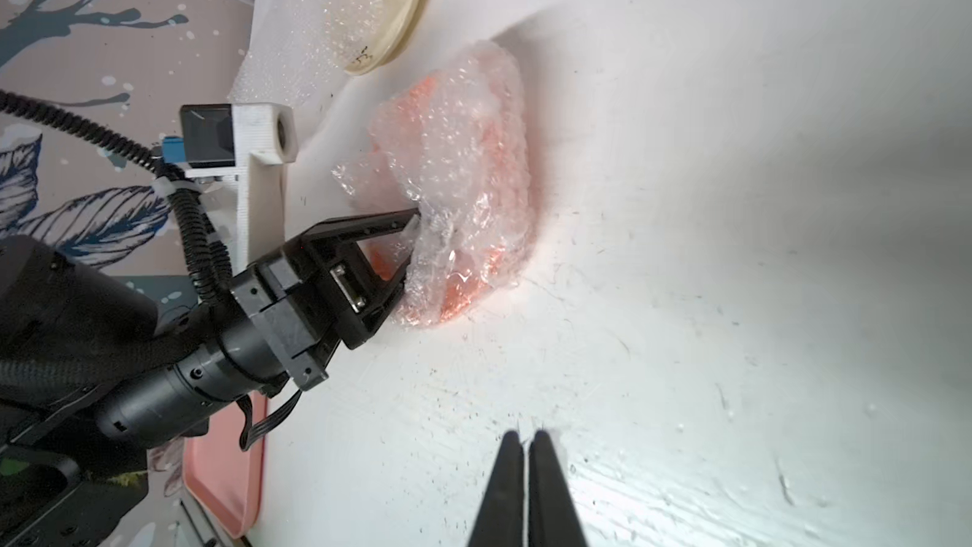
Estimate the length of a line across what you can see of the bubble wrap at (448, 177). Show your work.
True span ≈ 12.3 cm
Edge pixels: (410, 89), (497, 287)
Apparent span = √((497 - 410)² + (287 - 89)²) = 216 px
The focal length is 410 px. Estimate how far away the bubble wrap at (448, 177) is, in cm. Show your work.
Distance from the camera = focal length × true span / apparent span = 410 × 12.3 / 216 = 23.3 cm
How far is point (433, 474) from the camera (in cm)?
26.1
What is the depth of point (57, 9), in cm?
55.3
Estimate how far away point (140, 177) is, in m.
0.611
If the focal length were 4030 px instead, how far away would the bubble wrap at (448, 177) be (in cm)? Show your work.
Distance from the camera = focal length × true span / apparent span = 4030 × 12.3 / 216 = 229.5 cm
